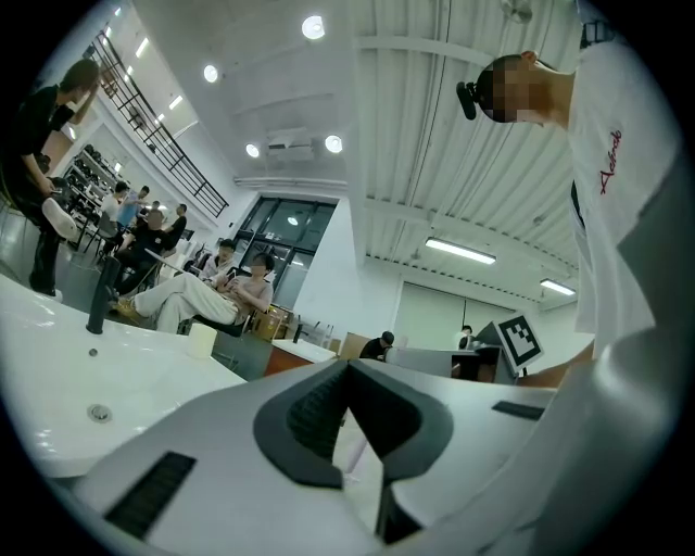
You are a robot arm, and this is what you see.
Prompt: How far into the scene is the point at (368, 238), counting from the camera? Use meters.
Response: roughly 3.267 meters

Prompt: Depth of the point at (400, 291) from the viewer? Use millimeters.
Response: roughly 3693 millimeters

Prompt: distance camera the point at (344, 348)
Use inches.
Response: roughly 133.2 inches

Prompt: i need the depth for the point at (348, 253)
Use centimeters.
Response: roughly 416.7 centimeters

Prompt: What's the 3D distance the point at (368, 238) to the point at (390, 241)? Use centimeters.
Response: roughly 44.3 centimeters

